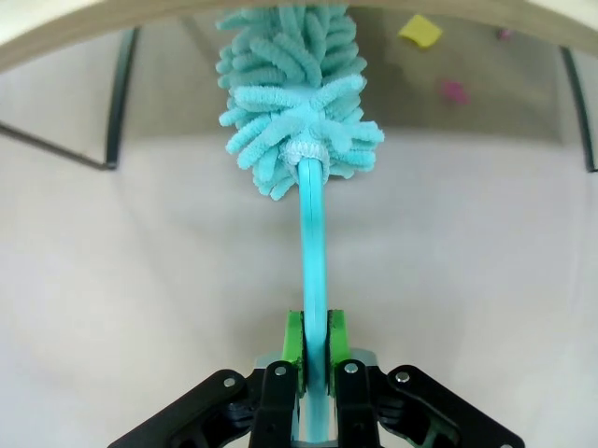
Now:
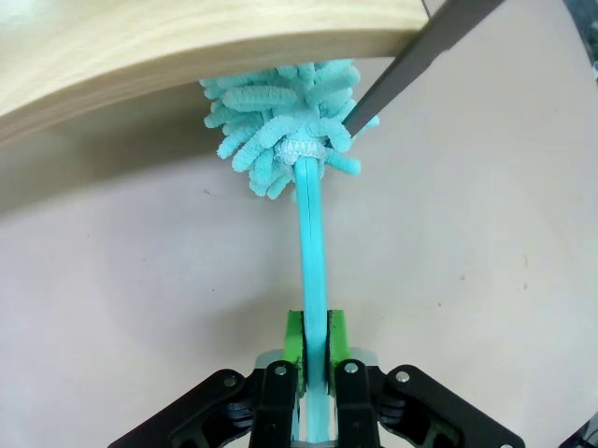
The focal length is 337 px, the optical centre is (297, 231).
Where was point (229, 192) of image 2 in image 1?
[548, 170]
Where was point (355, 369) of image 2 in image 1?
on the gripper
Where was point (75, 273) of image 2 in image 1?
[416, 207]
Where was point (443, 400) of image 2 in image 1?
on the gripper
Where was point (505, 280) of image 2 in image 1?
out of view
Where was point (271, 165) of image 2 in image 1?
moved
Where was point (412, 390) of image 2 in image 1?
on the gripper
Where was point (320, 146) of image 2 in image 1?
moved
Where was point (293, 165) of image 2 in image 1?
moved
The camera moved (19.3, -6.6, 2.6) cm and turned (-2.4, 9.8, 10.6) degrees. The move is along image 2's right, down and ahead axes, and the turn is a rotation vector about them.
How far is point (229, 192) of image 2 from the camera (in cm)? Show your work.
Same point in image 1: (548, 170)
Lens distortion: too large to triangulate
Depth ≈ 21.5 cm
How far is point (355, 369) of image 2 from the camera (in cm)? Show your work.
Same point in image 1: it moves with the camera, so can't triangulate
Depth ≈ 10.3 cm
